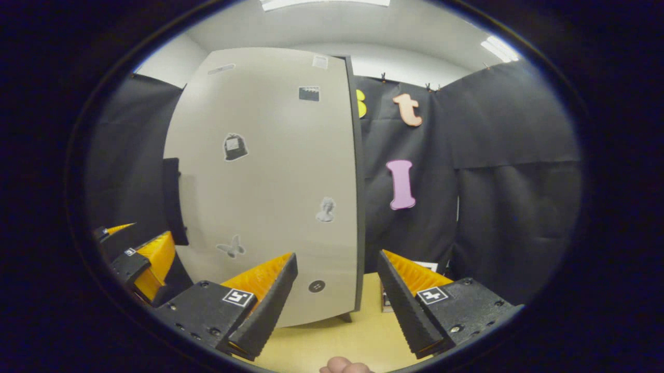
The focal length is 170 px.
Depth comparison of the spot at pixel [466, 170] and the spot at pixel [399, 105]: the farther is the spot at pixel [399, 105].
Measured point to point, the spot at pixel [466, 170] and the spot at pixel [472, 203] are 22.9 cm apart.
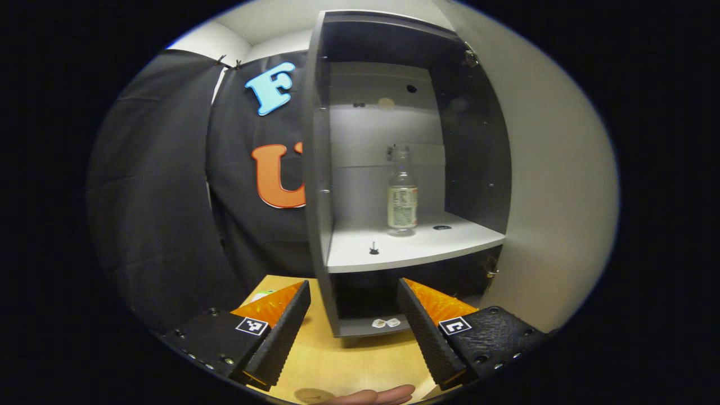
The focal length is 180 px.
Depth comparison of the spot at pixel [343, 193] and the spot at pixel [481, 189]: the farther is the spot at pixel [343, 193].
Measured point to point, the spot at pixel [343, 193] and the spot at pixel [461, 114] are 19.2 cm apart.
